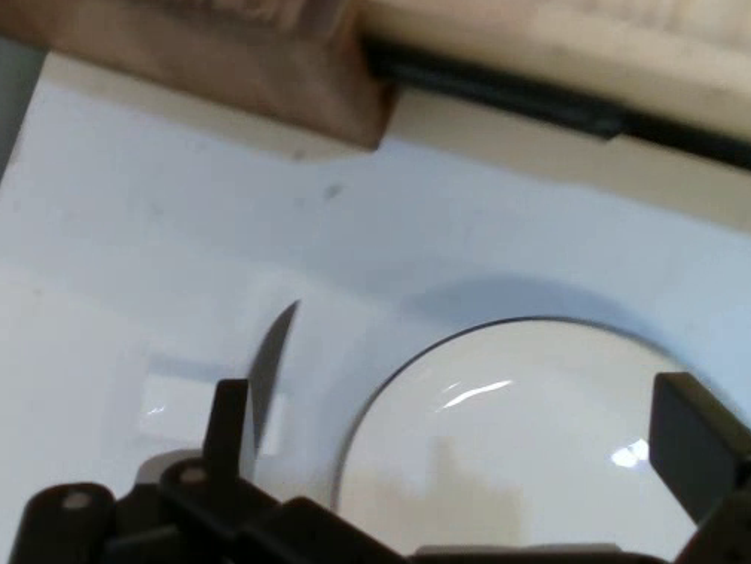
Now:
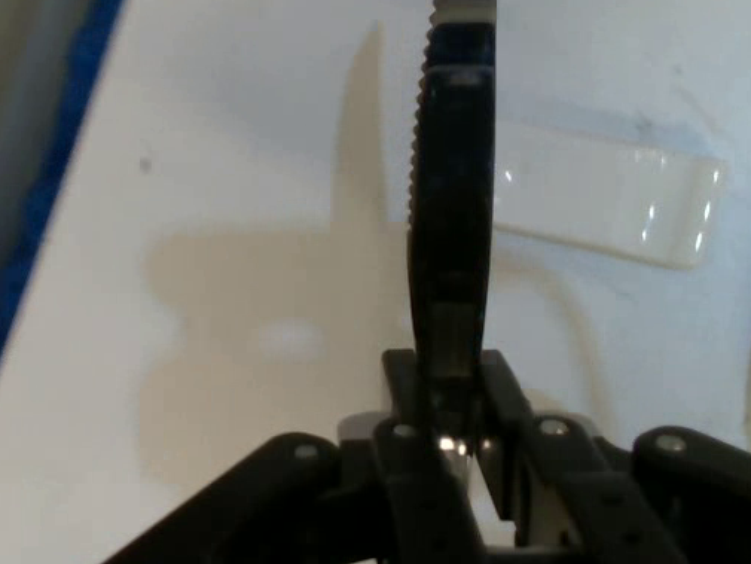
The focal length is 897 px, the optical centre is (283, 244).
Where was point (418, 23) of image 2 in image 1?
[118, 321]
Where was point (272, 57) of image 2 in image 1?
[33, 347]
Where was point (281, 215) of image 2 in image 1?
[38, 450]
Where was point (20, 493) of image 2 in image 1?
out of view
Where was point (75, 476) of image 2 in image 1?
out of view
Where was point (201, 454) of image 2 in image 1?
out of view
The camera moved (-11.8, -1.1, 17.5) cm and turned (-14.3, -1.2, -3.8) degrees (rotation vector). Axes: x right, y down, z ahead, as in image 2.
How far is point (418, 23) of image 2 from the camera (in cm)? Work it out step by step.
Match in image 1: (118, 321)
Lens distortion: small
With the camera's turn undone = (118, 321) rotated by (14.3, 1.2, 3.8) degrees = (138, 85)
Shift in x = 138 - 418 = -280 px
Pixels from centre = 138 - 283 = -145 px
Depth = (focal length * move right - pixels from centre * move ahead) / shift = (897 * (-11.8) - (-145) * 17.5) / (-280) = (-10584.6 - (-2537.5)) / (-280) = -8047.1 / (-280) = 28.7 cm
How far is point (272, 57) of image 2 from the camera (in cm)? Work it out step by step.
Match in image 1: (33, 347)
Lens distortion: small
With the camera's turn undone = (33, 347) rotated by (14.3, 1.2, 3.8) degrees = (53, 106)
Shift in x = 53 - 272 = -219 px
Pixels from centre = 53 - 283 = -230 px
Depth = (focal length * move right - pixels from centre * move ahead) / shift = (897 * (-11.8) - (-230) * 17.5) / (-219) = (-10584.6 - (-4025)) / (-219) = -6559.6 / (-219) = 30.0 cm
